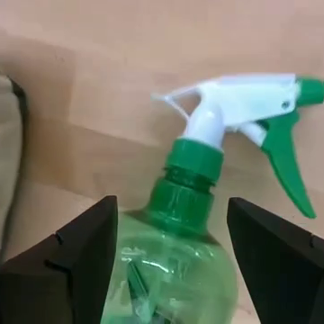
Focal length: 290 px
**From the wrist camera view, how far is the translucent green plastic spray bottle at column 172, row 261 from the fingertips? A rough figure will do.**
approx. 4 centimetres

